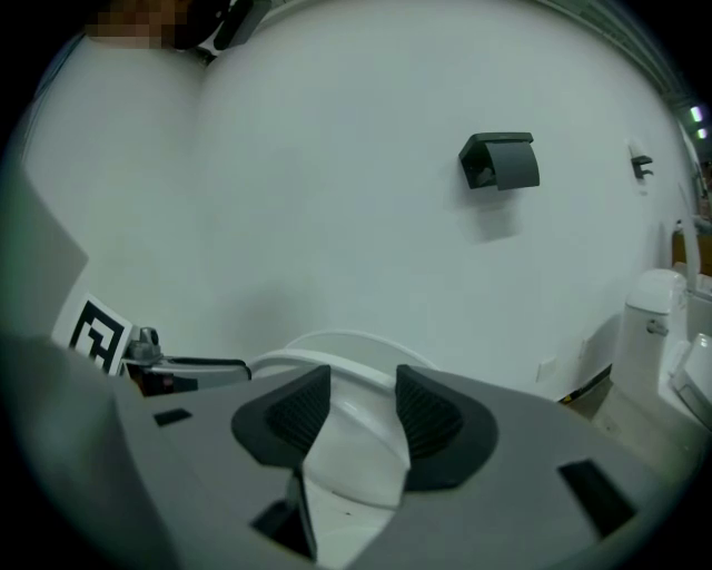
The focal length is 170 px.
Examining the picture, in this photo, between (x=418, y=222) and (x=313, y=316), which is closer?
(x=418, y=222)

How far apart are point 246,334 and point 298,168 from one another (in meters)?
0.64

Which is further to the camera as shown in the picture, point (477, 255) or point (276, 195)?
point (276, 195)

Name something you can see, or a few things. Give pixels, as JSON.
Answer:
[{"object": "dark box", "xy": [501, 160]}]

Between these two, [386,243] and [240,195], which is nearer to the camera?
[386,243]

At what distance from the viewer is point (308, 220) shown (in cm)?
44.5

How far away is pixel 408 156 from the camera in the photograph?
362 mm

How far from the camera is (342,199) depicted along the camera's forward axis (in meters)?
0.42

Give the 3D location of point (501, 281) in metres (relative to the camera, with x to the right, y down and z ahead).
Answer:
(0.377, -0.005, 0.378)

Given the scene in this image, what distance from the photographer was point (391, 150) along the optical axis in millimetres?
367

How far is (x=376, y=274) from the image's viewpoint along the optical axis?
44.1 centimetres

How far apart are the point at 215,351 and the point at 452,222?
3.146 ft

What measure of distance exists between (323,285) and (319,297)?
0.04m

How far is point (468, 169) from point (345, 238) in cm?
36.5

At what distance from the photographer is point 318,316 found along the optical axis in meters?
0.50

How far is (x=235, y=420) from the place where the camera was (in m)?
0.04

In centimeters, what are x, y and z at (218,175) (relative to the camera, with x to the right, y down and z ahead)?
(-56.3, -42.3, 47.4)

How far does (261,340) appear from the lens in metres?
0.57
